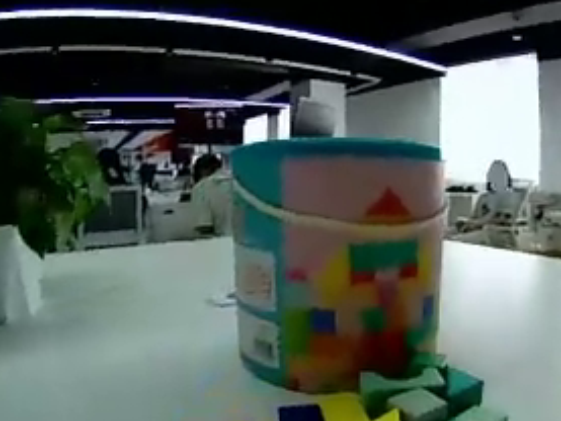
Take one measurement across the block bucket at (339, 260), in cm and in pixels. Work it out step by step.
Real size ≈ 17.3 cm
Opposite edges: (235, 263), (440, 263)
Apparent size = 440 - 235 = 205 px
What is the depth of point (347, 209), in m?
0.308
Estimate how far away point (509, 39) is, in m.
4.686
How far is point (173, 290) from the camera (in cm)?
63.7
